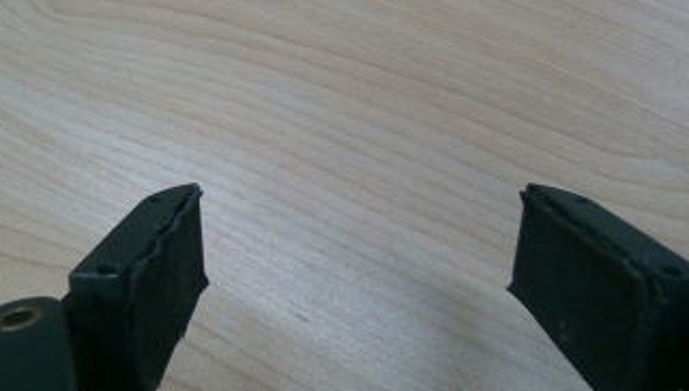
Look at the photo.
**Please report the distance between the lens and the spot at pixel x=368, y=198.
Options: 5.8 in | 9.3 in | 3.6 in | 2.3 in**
5.8 in

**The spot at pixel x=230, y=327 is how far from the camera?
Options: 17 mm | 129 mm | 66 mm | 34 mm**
129 mm

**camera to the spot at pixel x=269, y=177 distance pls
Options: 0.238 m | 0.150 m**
0.150 m

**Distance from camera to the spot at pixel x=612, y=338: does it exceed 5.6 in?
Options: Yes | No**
No

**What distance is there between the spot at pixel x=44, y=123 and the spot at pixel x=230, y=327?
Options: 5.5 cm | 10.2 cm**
10.2 cm

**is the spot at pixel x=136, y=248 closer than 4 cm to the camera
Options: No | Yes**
No

